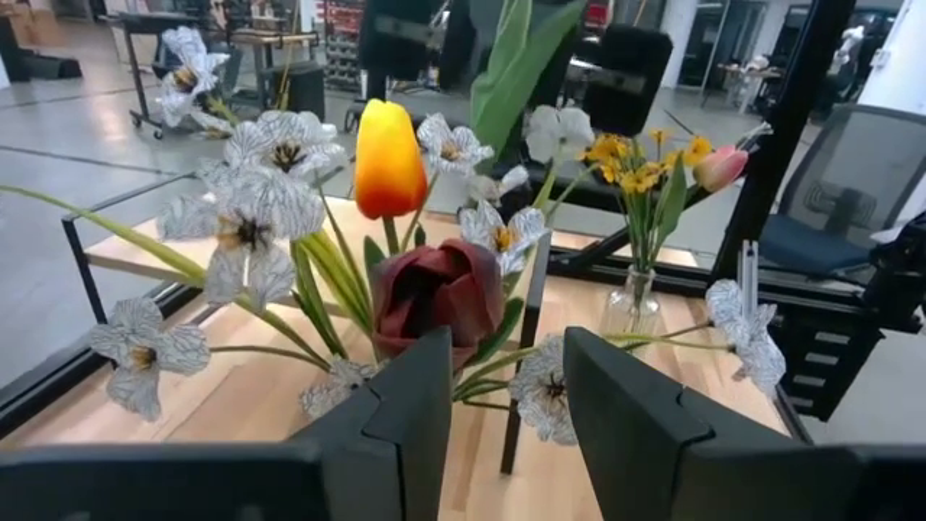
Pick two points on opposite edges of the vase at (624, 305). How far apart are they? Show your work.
Actual size: about 5.7 cm
Edge pixels: (606, 301), (657, 312)
Size in pixels = sqrt((657 - 606)^2 + (312 - 301)^2) = 52 px
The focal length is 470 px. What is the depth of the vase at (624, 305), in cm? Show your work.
Depth = focal length * actual size / size in pixels = 470 * 5.7 / 52 = 51.5 cm
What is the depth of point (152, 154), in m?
3.64
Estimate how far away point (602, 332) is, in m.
0.57
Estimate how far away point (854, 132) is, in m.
2.48
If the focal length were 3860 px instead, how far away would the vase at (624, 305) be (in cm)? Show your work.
Depth = focal length * actual size / size in pixels = 3860 * 5.7 / 52 = 423.1 cm
